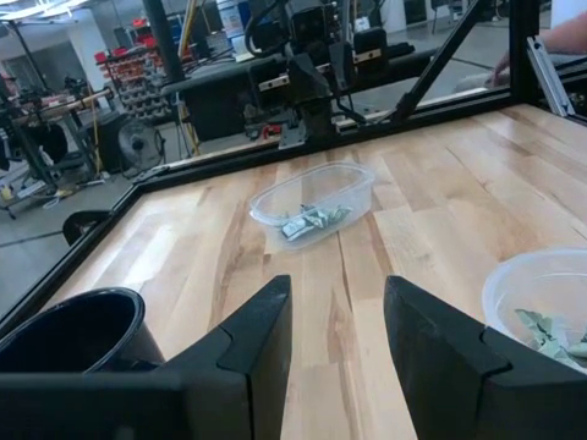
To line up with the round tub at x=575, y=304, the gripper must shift right.
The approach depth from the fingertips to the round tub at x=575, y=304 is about 138 mm.
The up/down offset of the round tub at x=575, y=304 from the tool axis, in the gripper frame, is 88 mm down.
